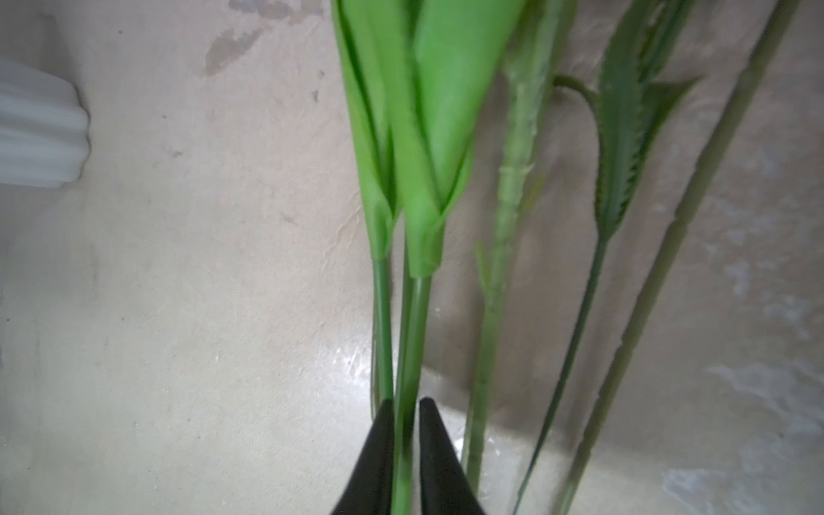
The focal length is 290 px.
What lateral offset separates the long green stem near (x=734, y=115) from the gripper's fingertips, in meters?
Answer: Approximately 0.095m to the right.
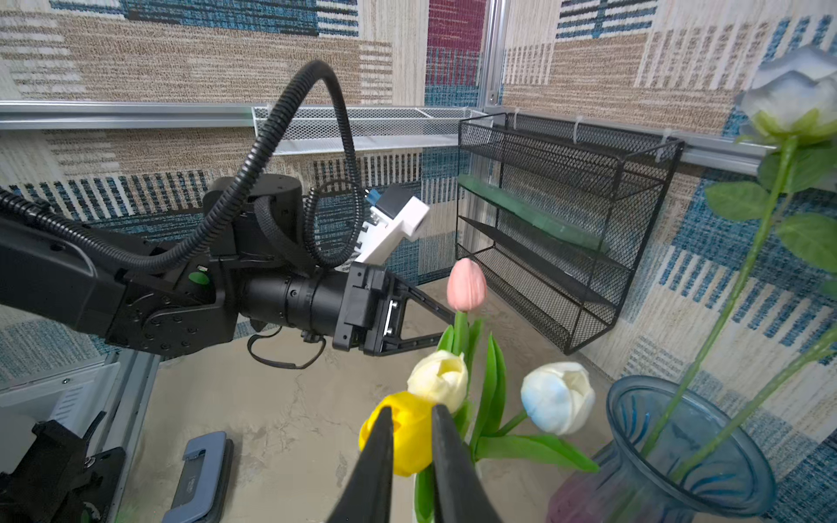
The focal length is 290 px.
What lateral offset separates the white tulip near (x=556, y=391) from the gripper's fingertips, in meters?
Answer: Approximately 0.077m to the right.
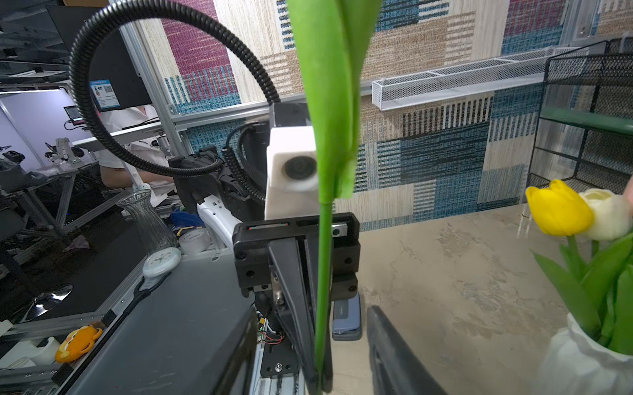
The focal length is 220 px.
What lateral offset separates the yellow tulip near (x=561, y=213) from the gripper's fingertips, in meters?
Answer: Approximately 0.203m to the right.
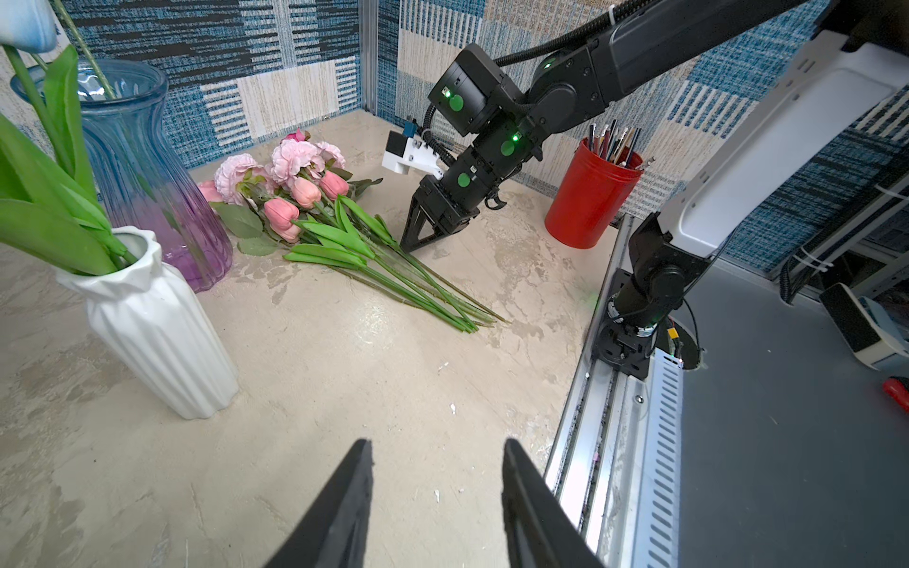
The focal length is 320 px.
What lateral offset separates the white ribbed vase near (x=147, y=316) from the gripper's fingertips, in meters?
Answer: Approximately 0.198m to the left.
